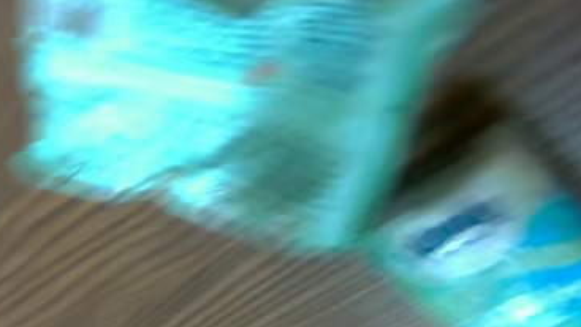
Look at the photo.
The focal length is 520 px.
how much farther is the spot at [364, 326] compared to the spot at [453, 117]
Use a full sentence.

How much farther the spot at [364, 326] is than the spot at [453, 117] from the camera: 4.0 centimeters.

The spot at [265, 43] nearer to the lens than the spot at [418, 323]?

Yep.

Depth reading at the spot at [537, 316]? Use a full sentence.

From the viewpoint of this photo, the spot at [537, 316] is 15.1 centimeters away.

the depth at the spot at [154, 240]? Use a full sentence.

The range from the camera to the spot at [154, 240] is 20.1 centimeters.

Could you estimate how far the spot at [49, 135] is from the camera? Use a full sentence.

From the viewpoint of this photo, the spot at [49, 135] is 16.3 centimeters away.

What is the true 3D distance from the spot at [453, 117] to the spot at [265, 43]? Reply in plain English.

Straight-line distance, the spot at [453, 117] to the spot at [265, 43]: 6.2 centimeters.

